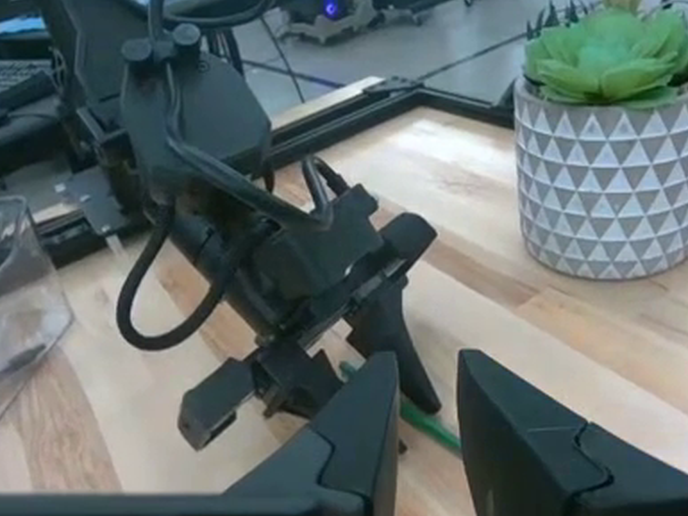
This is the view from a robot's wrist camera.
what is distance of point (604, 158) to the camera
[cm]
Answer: It's about 34.7 cm away.
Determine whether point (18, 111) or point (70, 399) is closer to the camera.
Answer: It's point (70, 399).
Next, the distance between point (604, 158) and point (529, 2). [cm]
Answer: Looks like 481.0 cm.
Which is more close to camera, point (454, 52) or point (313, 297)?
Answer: I'd say point (313, 297).
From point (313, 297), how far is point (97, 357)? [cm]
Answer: Just about 23.5 cm.
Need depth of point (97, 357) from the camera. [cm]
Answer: About 45.7 cm.
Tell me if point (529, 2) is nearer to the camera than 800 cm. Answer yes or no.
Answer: yes
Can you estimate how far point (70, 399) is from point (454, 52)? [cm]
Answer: Looks like 387.8 cm.
